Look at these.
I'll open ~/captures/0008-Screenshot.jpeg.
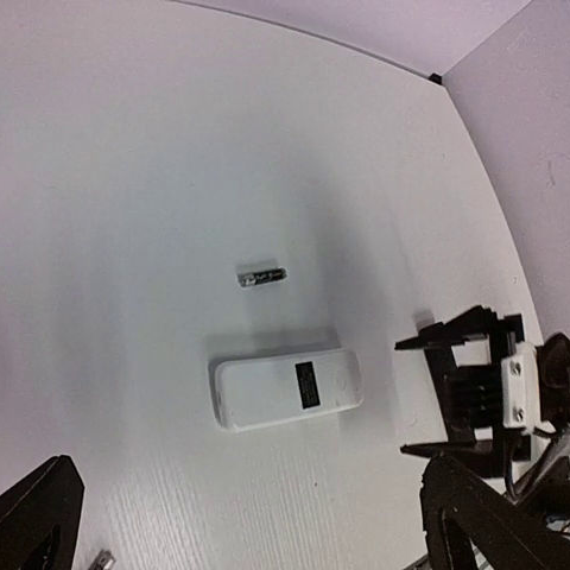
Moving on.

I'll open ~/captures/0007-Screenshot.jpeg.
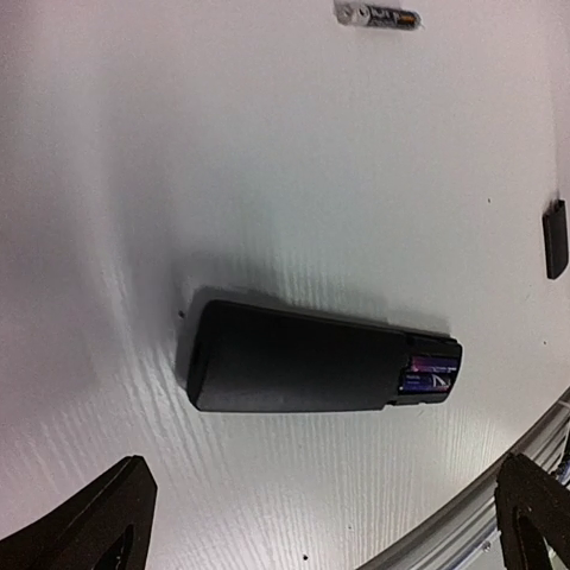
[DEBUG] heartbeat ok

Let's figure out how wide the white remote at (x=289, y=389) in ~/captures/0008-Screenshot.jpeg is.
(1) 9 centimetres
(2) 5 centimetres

2

